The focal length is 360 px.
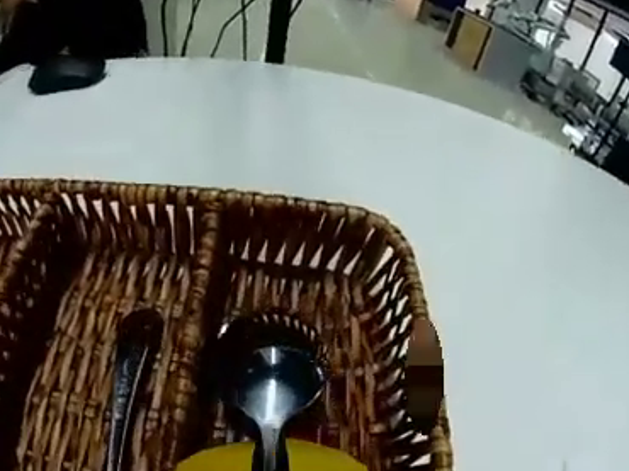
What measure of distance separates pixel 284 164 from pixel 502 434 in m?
0.229

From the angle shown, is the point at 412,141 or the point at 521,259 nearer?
the point at 521,259

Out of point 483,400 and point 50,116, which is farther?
point 50,116

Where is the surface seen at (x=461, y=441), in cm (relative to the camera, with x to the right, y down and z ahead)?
(7.6, 9.7, 14.4)

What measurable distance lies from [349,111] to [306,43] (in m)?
3.544

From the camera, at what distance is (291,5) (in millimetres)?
517

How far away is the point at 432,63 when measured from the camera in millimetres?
3921

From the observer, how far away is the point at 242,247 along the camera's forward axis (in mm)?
169

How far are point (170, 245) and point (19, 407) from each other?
4.27 inches

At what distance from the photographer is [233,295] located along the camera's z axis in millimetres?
167

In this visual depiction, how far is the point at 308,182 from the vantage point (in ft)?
0.833

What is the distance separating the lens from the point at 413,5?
5.280 meters

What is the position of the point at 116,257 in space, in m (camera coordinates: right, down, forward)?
(-0.103, 0.010, 0.167)

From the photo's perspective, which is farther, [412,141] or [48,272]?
[412,141]

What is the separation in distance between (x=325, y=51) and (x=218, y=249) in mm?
3616

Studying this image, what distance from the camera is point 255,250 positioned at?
0.171 metres

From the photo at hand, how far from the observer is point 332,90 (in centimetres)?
38.8

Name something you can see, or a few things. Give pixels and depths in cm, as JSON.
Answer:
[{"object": "spoon", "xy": [271, 393], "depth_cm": 11.8}]
